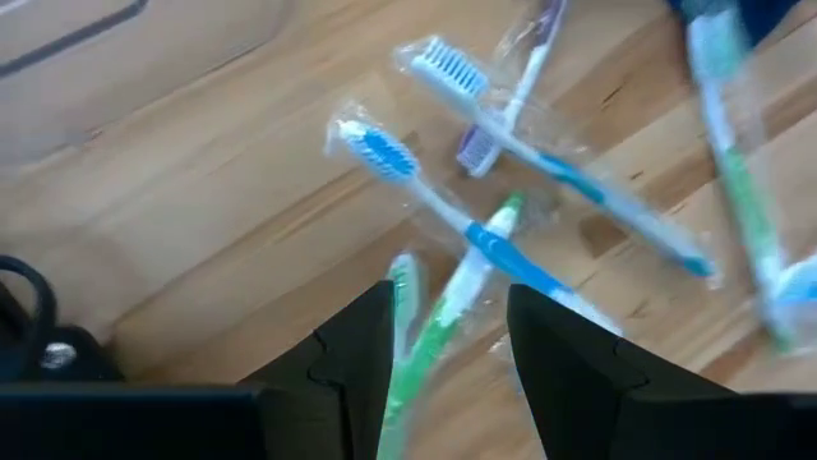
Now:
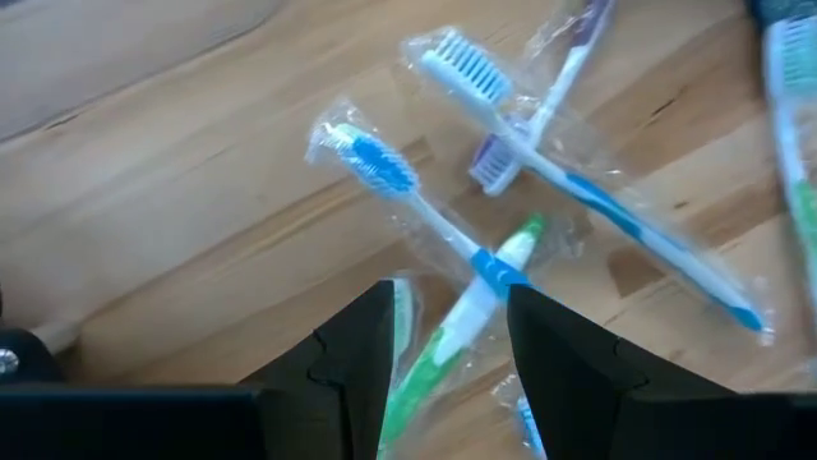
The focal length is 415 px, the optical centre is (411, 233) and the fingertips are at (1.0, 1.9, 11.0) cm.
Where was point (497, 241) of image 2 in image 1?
[486, 215]
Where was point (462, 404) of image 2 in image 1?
[465, 366]
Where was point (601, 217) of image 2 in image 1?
[572, 190]
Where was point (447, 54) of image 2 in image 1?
[433, 57]
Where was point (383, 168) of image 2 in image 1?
[389, 155]
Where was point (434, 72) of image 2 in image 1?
[423, 73]
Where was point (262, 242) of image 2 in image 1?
[281, 231]
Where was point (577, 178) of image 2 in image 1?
[549, 157]
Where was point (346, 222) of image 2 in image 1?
[357, 207]
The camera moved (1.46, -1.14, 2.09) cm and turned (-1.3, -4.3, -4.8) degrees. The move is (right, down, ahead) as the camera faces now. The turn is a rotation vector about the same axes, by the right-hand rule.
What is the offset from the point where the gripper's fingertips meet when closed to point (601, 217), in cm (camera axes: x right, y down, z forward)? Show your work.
In image 1: (572, 190)
Lens distortion: small
Corrected for the turn = (572, 190) rotated by (1.3, 4.3, 4.8) degrees = (613, 194)
Disparity in y = 194 - 217 = -23 px
Pixels from centre = 194 - 233 = -39 px
Depth = (focal length · move down - pixels from centre · move ahead) / disparity = (415 · (-1.14) - (-39) · 2.09) / (-23) = (-473.1 - (-81.51)) / (-23) = -391.59 / (-23) = 17.0 cm
Right of the camera = (x - centre x) · depth / focal length = (601 - 411) · 17.0 / 415 = 7.8 cm
Down from the camera = (y - centre y) · depth / focal length = (217 - 233) · 17.0 / 415 = -0.7 cm
Offset = (right, down, depth) - fingertips = (7.8, -0.7, 17.0) - (1.0, 1.9, 11.0) = (6.8, -2.6, 6.0) cm
If I closed now, would that point be between the fingertips? no
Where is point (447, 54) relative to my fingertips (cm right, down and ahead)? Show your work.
In image 1: (433, 57)
Lens distortion: small
Corrected for the turn = (433, 57) rotated by (1.3, 4.3, 4.8) degrees = (480, 48)
Disparity in x = 480 - 447 = 33 px
Pixels from centre = 480 - 411 = 69 px
Depth = (focal length · move right - pixels from centre · move ahead) / disparity = (415 · 1.46 - 69 · 2.09) / 33 = (605.9 - 144.21) / 33 = 461.69 / 33 = 14.0 cm
Right of the camera = (x - centre x) · depth / focal length = (447 - 411) · 14.0 / 415 = 1.2 cm
Down from the camera = (y - centre y) · depth / focal length = (54 - 233) · 14.0 / 415 = -6.0 cm
Offset = (right, down, depth) - fingertips = (1.2, -6.0, 14.0) - (1.0, 1.9, 11.0) = (0.2, -7.9, 3.0) cm
If I closed now, would that point be between the fingertips? no
